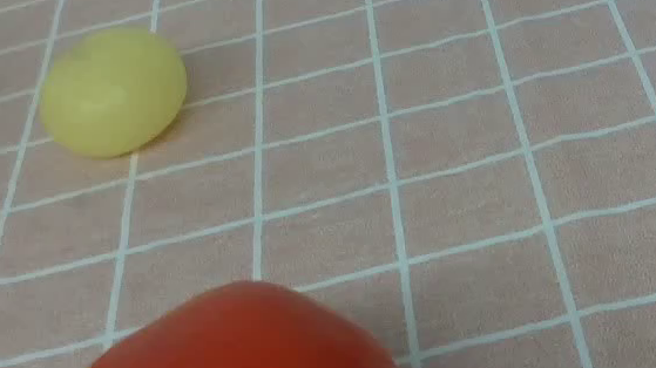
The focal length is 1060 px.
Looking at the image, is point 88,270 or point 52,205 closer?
point 88,270

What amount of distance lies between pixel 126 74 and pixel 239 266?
0.318 feet

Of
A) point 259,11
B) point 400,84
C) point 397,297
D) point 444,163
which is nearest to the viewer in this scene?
point 397,297

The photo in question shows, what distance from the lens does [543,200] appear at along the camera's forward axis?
34.1 cm

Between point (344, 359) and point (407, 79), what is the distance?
0.195 m

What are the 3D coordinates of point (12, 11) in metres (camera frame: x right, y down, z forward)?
(-0.145, -0.080, 0.543)

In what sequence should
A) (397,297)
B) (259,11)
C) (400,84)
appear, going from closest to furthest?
(397,297) → (400,84) → (259,11)

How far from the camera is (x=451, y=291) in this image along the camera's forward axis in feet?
1.061

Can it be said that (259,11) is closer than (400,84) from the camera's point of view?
No

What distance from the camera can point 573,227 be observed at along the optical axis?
0.328m

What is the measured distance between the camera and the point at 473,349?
303 mm

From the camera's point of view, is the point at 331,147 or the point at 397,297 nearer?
the point at 397,297

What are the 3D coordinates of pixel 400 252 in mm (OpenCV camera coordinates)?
(23, 22, 343)

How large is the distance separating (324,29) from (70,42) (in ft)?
0.398

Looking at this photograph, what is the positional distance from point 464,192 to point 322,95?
0.088 m

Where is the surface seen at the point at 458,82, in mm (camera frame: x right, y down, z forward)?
(49, -39, 403)

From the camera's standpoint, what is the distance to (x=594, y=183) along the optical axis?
1.116 ft

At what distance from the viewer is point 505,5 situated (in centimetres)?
43.3

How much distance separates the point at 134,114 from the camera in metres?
0.414

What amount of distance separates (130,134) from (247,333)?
194mm

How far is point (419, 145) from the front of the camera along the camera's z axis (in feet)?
1.251

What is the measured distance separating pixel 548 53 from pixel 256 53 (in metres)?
0.125

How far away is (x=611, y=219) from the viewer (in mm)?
326
